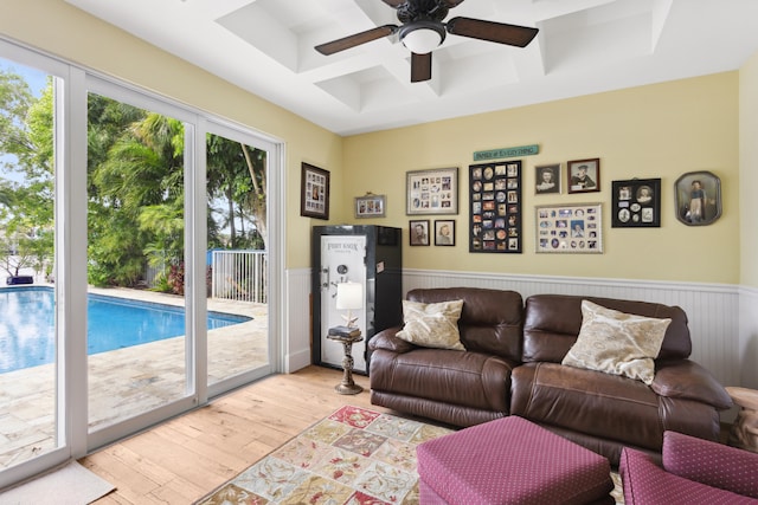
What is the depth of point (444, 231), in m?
3.900
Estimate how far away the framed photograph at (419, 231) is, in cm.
404.3
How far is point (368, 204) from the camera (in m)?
4.348
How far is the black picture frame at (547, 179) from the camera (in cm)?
339.6
